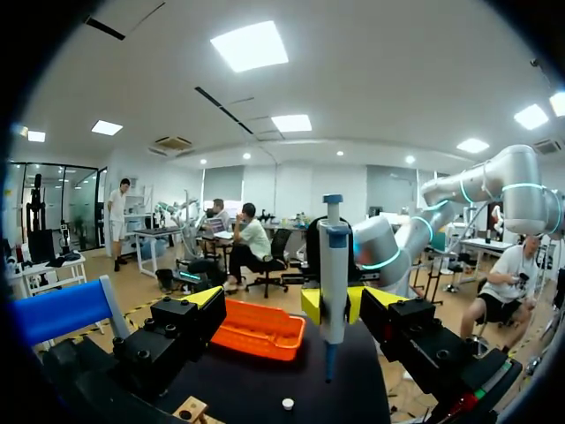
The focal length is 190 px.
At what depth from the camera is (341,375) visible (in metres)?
0.331

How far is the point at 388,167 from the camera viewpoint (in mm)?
4847

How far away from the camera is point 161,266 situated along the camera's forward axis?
2.957m

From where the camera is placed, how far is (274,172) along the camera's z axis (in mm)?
5386

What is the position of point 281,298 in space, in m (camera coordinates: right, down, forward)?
(-0.127, 1.009, 2.298)

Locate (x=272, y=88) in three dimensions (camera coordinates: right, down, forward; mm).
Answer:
(-228, -1621, 1882)

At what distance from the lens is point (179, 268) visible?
245.7 cm

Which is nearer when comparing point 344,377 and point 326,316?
point 326,316

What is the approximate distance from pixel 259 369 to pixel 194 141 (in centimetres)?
429.1

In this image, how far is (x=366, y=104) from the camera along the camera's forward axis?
2088 mm

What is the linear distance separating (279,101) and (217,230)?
6.688 feet

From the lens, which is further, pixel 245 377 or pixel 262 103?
pixel 262 103

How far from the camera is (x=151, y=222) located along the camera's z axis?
12.722 feet

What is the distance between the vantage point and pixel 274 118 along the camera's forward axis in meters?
2.672

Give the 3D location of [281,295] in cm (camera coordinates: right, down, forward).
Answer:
(-13.1, 100.3, 237.5)

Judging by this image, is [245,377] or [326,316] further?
[245,377]

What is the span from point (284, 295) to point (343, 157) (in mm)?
3719

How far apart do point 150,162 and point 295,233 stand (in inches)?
169.78

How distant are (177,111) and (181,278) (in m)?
2.535

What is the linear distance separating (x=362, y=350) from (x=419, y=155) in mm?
4608

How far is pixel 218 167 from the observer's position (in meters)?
5.781

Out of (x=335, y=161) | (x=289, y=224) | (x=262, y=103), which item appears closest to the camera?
(x=262, y=103)

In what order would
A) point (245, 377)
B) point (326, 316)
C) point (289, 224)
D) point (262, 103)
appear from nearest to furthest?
1. point (326, 316)
2. point (245, 377)
3. point (262, 103)
4. point (289, 224)
